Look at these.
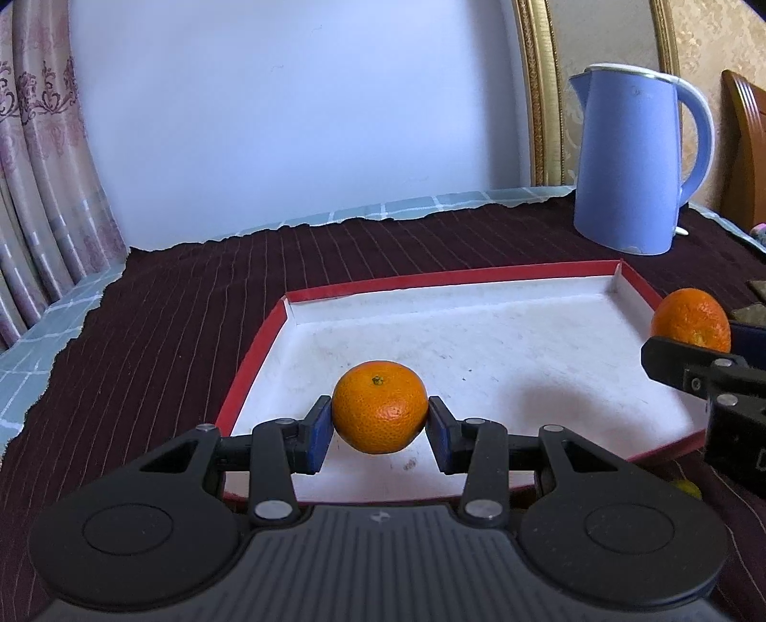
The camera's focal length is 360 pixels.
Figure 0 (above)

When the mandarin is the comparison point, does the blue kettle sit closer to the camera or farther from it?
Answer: farther
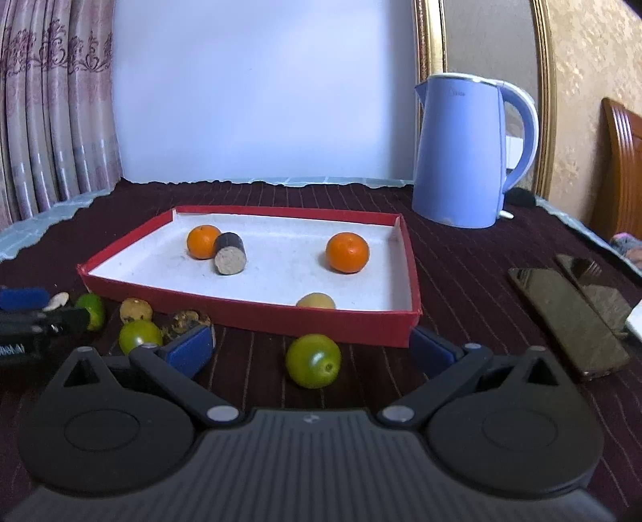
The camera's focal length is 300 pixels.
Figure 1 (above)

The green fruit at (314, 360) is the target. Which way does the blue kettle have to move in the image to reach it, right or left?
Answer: left
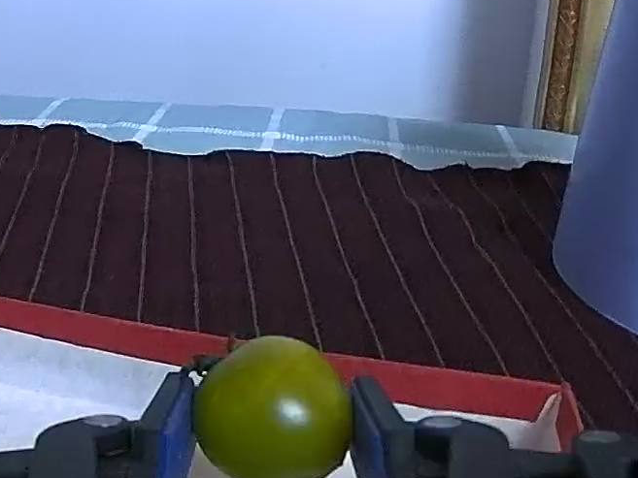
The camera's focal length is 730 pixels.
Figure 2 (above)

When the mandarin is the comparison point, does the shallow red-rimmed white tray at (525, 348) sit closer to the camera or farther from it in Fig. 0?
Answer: farther
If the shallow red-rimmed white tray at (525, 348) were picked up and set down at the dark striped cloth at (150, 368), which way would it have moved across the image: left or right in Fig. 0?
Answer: left
